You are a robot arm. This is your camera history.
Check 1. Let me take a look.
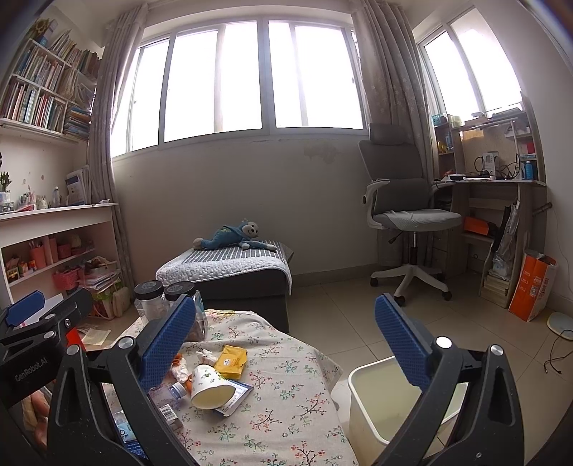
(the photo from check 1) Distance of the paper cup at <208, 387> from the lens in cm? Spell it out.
twenty-nine centimetres
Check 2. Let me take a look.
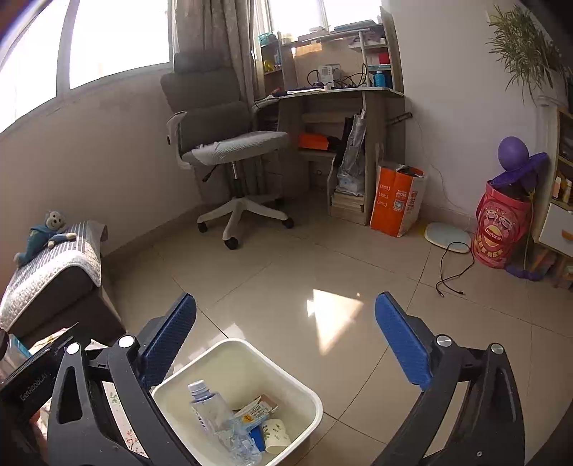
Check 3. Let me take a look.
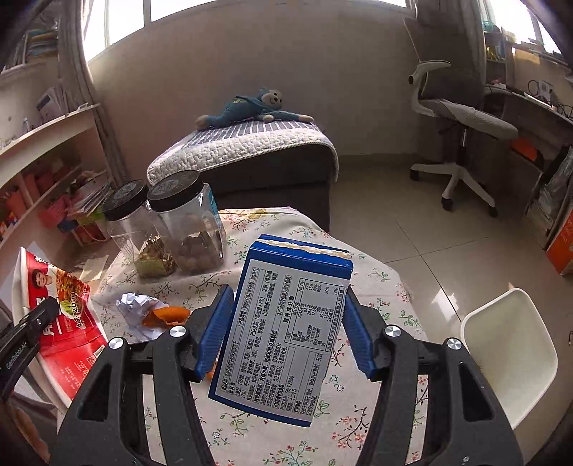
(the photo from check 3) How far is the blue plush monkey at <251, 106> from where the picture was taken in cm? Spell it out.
seventy-six centimetres
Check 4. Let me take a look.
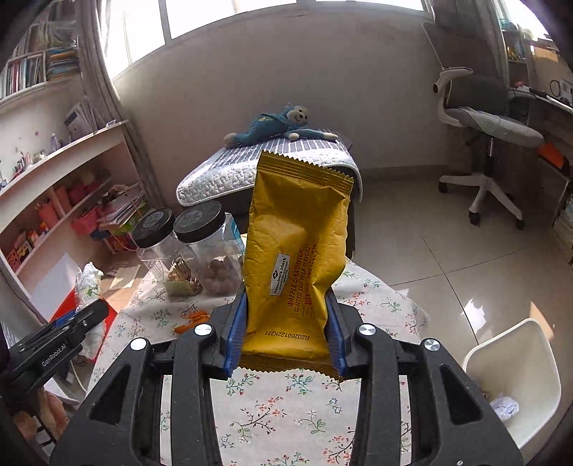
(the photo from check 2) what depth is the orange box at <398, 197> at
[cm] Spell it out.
ninety-three centimetres
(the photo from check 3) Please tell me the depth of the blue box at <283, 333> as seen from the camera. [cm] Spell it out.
ten centimetres
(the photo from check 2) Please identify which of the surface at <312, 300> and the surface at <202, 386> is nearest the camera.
the surface at <202, 386>
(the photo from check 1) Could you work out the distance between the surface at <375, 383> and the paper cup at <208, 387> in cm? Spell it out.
thirty-six centimetres
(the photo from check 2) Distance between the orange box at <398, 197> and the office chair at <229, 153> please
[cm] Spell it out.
seventy-seven centimetres
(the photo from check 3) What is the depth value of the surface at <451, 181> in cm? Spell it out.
eighty-nine centimetres
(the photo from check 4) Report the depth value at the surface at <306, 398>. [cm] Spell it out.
twenty-three centimetres
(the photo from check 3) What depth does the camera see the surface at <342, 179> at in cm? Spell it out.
one hundred seventeen centimetres
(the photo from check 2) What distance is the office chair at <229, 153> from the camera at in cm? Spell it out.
eighty-four centimetres
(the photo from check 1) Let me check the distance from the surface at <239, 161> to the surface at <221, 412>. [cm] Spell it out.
one hundred thirty-six centimetres
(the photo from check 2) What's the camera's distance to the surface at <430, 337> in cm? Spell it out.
seven centimetres
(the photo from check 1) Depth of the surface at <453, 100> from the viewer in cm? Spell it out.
one hundred twenty-seven centimetres
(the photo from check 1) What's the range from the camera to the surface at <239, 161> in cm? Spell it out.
one hundred thirty-eight centimetres
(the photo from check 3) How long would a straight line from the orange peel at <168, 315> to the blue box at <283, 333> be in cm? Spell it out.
twenty-two centimetres
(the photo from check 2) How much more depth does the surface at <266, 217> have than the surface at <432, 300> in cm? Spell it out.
sixty-seven centimetres
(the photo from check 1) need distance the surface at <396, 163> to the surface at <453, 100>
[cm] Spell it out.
one hundred one centimetres
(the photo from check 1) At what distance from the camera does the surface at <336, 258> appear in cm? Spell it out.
one hundred fifty-seven centimetres
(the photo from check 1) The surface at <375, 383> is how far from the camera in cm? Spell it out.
thirty-nine centimetres
